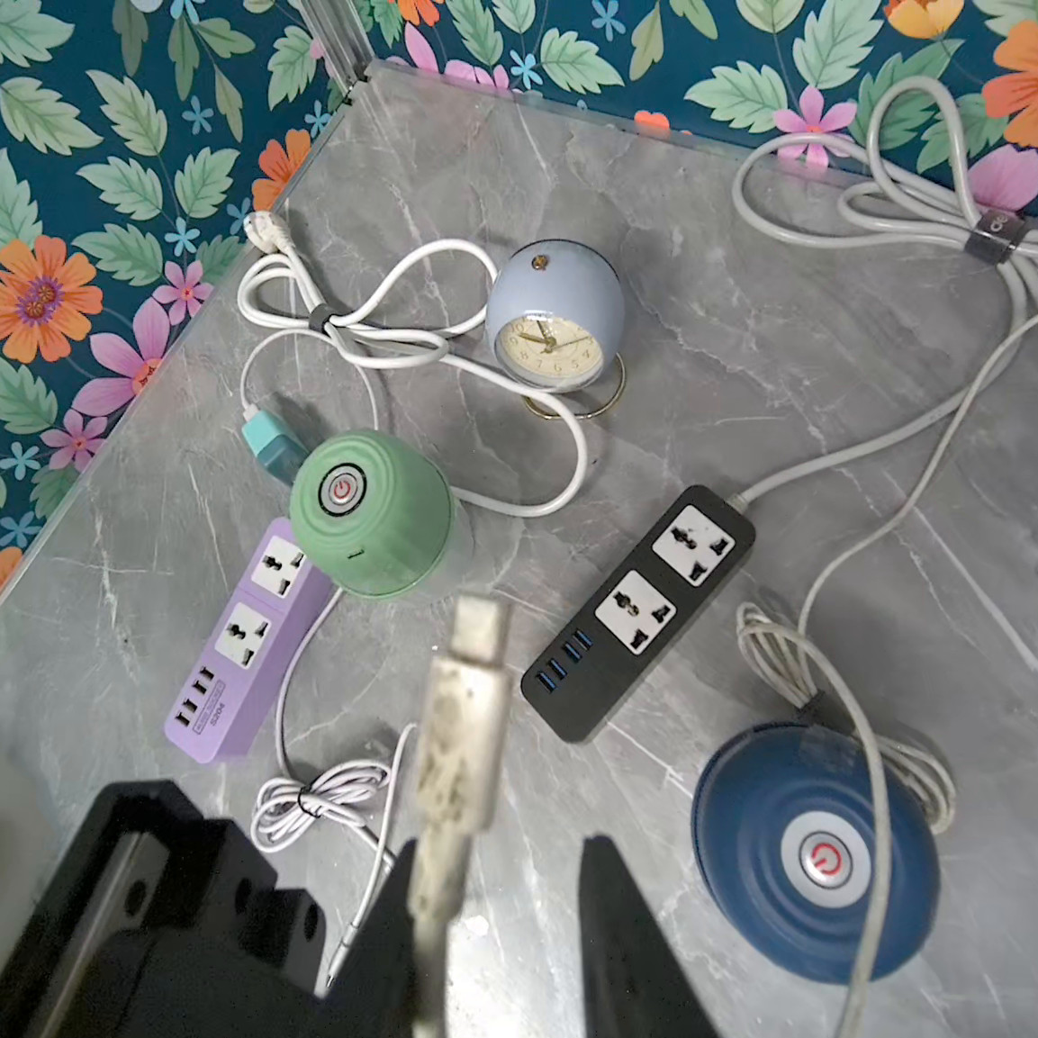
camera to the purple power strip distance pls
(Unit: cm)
42.0 centimetres from the camera.
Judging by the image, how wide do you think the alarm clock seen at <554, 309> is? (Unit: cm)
Around 8.3 centimetres, I'd say.
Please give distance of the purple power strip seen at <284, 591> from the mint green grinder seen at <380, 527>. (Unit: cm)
roughly 13.8 centimetres
